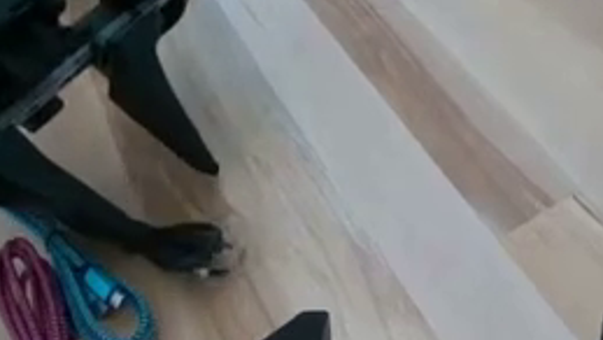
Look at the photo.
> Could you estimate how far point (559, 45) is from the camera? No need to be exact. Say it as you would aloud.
Fifteen inches
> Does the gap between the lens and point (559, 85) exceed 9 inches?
Yes
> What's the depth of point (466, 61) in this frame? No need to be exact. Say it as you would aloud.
Fifteen inches
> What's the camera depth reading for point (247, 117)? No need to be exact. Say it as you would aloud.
Sixteen inches
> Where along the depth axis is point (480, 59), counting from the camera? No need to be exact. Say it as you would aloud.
Fifteen inches
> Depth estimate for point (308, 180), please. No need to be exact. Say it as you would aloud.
Fourteen inches
